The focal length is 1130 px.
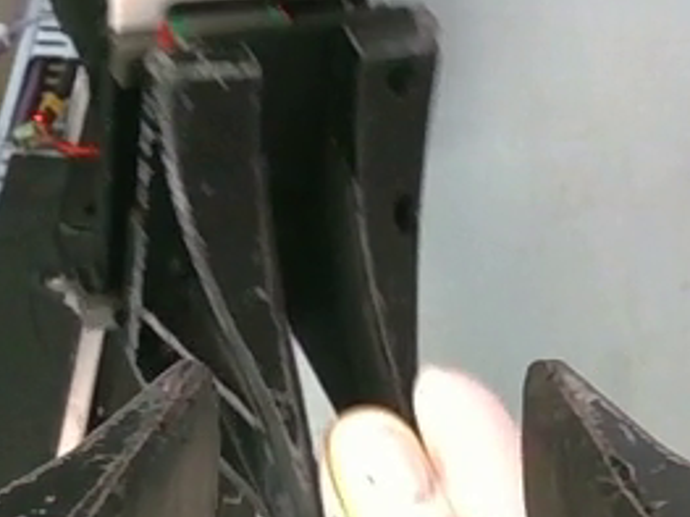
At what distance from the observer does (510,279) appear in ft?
1.874

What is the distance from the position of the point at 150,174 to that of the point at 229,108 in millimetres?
27

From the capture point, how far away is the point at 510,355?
21.61 inches

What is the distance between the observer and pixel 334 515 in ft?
0.831

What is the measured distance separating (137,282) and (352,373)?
0.190ft

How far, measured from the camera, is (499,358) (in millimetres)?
546

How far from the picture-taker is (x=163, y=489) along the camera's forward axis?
0.112 metres

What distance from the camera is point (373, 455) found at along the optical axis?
0.808 ft

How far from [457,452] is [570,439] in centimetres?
13.3

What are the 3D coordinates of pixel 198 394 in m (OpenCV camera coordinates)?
(-0.017, 0.016, 0.136)

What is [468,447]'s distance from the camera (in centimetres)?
24.3

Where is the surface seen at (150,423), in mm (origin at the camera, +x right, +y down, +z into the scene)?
(-20, 17, 118)

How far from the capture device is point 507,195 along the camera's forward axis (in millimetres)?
598

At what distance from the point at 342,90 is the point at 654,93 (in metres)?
0.419

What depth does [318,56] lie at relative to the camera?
260 millimetres

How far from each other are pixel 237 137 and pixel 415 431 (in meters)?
0.078

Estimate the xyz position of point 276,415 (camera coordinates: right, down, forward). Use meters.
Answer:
(-0.015, 0.035, 0.255)
